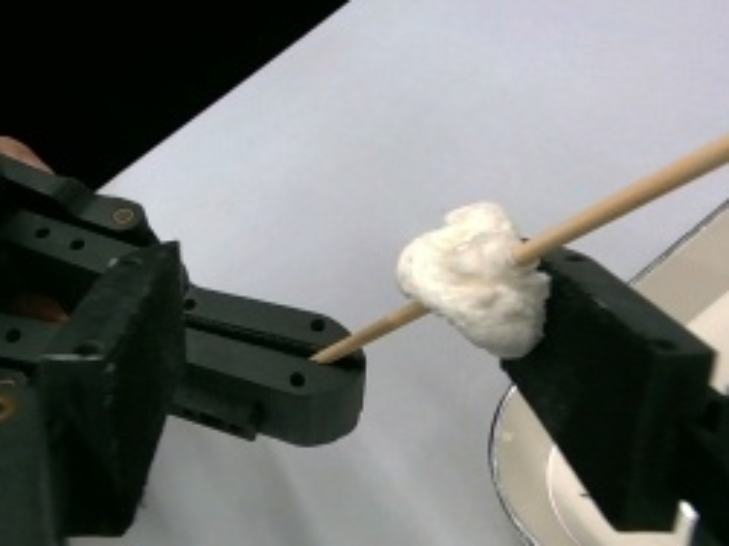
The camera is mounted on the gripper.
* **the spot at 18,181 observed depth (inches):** 6.3
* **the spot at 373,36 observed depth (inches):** 15.5
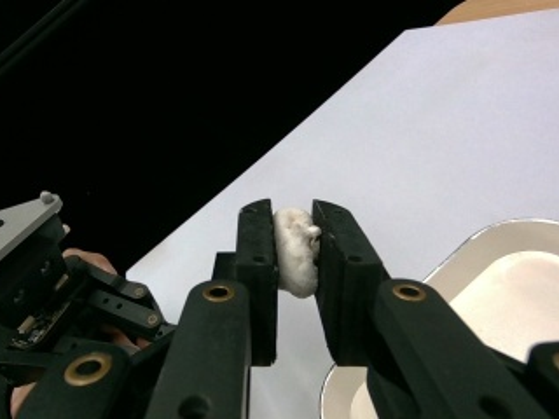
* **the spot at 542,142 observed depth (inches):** 9.9
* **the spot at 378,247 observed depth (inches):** 10.6
